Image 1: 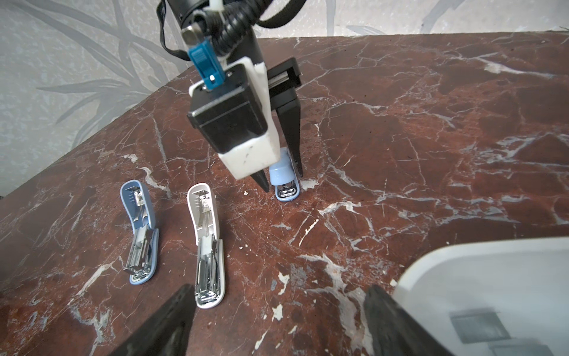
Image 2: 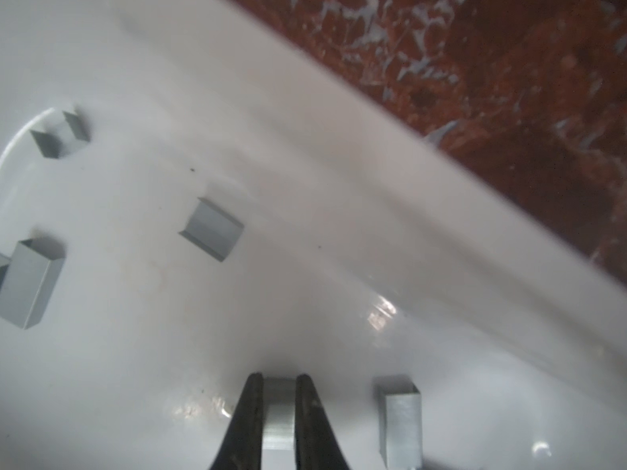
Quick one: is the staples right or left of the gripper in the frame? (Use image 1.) right
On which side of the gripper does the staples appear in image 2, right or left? left
